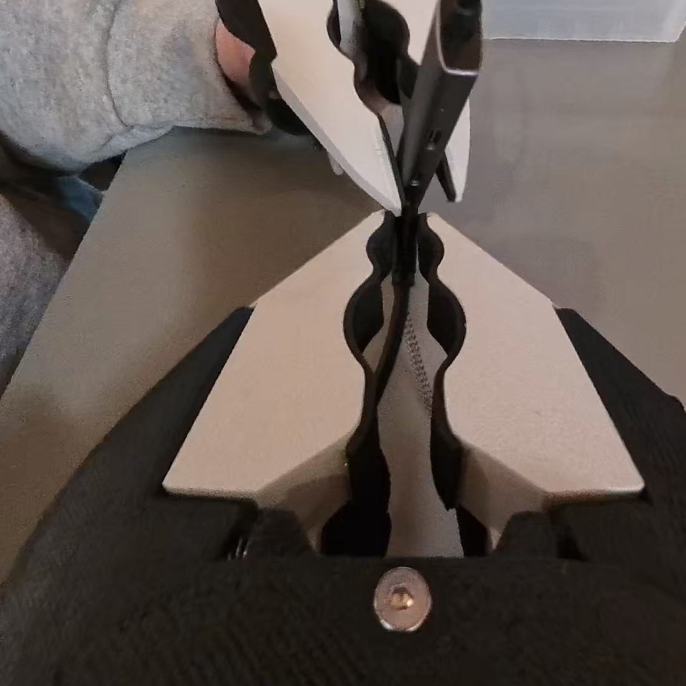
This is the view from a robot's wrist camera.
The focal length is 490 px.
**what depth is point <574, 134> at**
Approximately 0.25 m.

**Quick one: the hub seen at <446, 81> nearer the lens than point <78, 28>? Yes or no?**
yes

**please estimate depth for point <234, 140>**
Around 0.29 m.

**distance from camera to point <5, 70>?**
Its depth is about 0.28 m.

